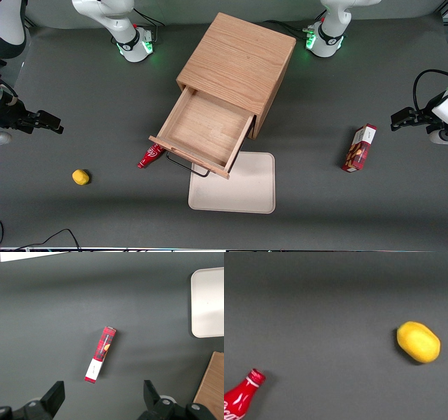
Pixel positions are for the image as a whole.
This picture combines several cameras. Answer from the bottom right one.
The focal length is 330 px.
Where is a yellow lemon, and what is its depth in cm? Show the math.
Pixel: (418, 341)
Opposite edges: (401, 325), (435, 359)
Apparent span = sqrt((435 - 401)**2 + (359 - 325)**2) = 48 px
Real span ~ 8.3 cm
Depth = focal length * real span / apparent span = 330 * 8.3 / 48 = 57.1 cm
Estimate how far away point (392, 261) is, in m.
0.583
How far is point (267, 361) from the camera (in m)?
0.597
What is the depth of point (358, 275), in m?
0.585
